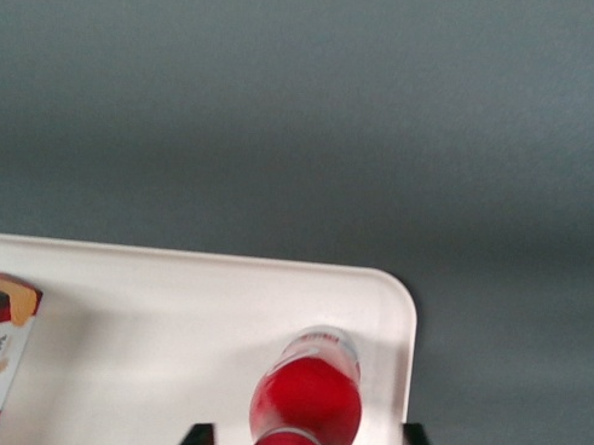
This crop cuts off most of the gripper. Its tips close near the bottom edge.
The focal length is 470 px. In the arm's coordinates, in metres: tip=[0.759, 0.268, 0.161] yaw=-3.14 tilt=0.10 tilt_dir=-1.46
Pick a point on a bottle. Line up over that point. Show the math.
Bottle: at (303, 416)
Spot straight below the gripper: (301, 443)
Error right in the picture ≈ -0.001 m
Error up in the picture ≈ 0.002 m
Picture right, in the arm's axes = (cos(yaw), sin(yaw)) = (cos(-3.14), sin(-3.14)) = (-1.000, -0.002)
Picture up, in the arm's axes = (-sin(yaw), cos(yaw)) = (0.002, -1.000)
Move = error right × picture right + error up × picture up = -0.001 × (-1.000, -0.002) + 0.002 × (0.002, -1.000) = (0.001, -0.002) m
New position = tip + move = (0.759, 0.268) + (0.001, -0.002) = (0.760, 0.266) m
Length of the move = √(0.001² + (-0.002)²) = 0.002 m
Lined up before moving (within 0.02 m)? 0.002 < 0.02, so yes
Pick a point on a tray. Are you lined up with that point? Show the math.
Tray: at (156, 342)
Spot straight below the gripper: (301, 443)
Error right in the picture ≈ -0.112 m
Error up in the picture ≈ 0.011 m
Picture right, in the arm's axes = (cos(yaw), sin(yaw)) = (cos(-3.14), sin(-3.14)) = (-1.000, -0.002)
Picture up, in the arm's axes = (-sin(yaw), cos(yaw)) = (0.002, -1.000)
Move = error right × picture right + error up × picture up = -0.112 × (-1.000, -0.002) + 0.011 × (0.002, -1.000) = (0.112, -0.011) m
New position = tip + move = (0.759, 0.268) + (0.112, -0.011) = (0.871, 0.257) m
Length of the move = √(0.112² + (-0.011)²) = 0.113 m
Lined up (within 0.02 m)? 0.113 ≥ 0.02, so no
